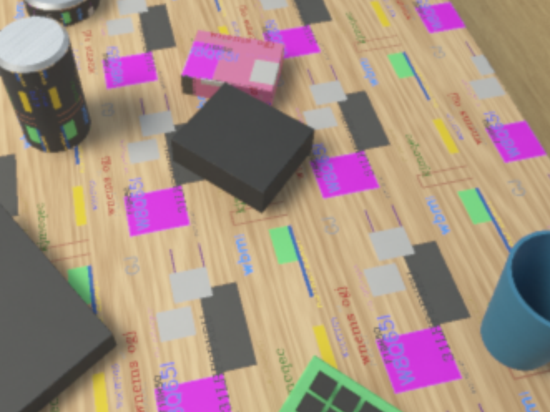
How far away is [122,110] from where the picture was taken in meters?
0.67

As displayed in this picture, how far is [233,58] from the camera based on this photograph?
0.67 meters

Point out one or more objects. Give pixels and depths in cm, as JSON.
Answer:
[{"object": "box", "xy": [243, 147], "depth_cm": 60.9}]

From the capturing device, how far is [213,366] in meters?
0.54

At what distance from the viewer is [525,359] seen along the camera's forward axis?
529 millimetres

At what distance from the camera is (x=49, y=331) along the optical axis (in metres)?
0.52

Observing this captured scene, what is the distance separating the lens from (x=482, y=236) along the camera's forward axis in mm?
616

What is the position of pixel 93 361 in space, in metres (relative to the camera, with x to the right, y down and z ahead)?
(-0.141, 0.119, 0.529)

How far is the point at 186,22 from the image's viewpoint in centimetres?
73.9

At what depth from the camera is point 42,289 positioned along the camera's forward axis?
21.16 inches

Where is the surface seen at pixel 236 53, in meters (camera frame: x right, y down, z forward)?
(-0.039, -0.155, 0.678)
